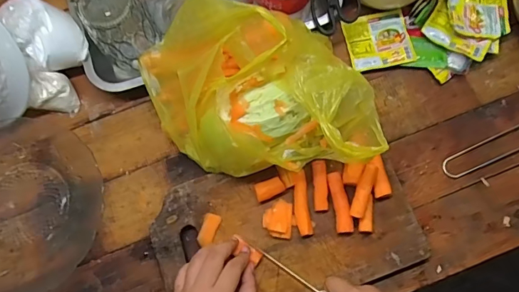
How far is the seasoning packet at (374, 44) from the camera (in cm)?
56.1
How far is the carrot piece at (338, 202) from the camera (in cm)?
48.8
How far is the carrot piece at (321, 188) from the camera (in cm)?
49.9
